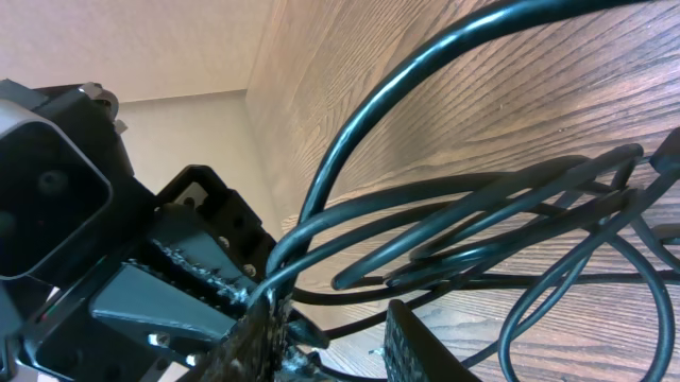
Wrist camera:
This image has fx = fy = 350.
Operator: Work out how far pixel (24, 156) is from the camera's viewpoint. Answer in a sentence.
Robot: The camera is separated from pixel (24, 156) by 10.2 cm.
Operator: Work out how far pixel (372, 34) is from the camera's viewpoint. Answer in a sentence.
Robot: The camera is separated from pixel (372, 34) by 37.8 cm.
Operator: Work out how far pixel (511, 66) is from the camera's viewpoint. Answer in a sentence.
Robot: The camera is separated from pixel (511, 66) by 24.1 cm.
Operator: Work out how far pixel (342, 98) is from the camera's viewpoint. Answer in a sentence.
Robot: The camera is separated from pixel (342, 98) by 47.4 cm.
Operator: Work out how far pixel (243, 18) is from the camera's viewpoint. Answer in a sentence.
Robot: The camera is separated from pixel (243, 18) by 65.8 cm.
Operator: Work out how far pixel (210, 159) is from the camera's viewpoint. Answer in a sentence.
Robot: The camera is separated from pixel (210, 159) by 95.8 cm.
